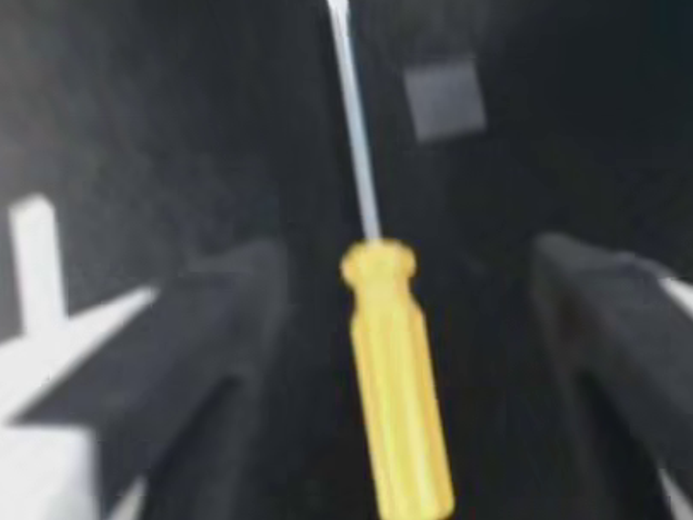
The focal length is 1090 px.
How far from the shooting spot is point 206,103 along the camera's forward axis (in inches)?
11.43

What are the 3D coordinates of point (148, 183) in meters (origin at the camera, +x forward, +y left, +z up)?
(0.287, 0.052, 0.020)

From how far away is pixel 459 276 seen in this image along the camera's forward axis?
0.28 metres

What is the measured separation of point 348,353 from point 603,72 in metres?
0.10

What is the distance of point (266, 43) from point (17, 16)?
0.07 meters

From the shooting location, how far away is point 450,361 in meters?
0.28

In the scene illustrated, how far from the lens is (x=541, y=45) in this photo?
29.2 cm

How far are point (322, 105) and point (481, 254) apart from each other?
0.06 meters

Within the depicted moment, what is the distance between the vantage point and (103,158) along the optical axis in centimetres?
28.8

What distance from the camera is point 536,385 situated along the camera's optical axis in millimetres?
279

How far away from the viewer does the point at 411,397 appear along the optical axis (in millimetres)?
268

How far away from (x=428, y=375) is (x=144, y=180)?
0.294ft

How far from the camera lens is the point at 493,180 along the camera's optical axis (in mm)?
286

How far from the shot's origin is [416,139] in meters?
0.29

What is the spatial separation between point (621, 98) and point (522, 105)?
0.088 feet

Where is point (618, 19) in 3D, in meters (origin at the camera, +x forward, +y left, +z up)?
(0.294, -0.074, 0.065)

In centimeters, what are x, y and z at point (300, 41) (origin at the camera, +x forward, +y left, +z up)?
(29.3, 1.2, 5.8)
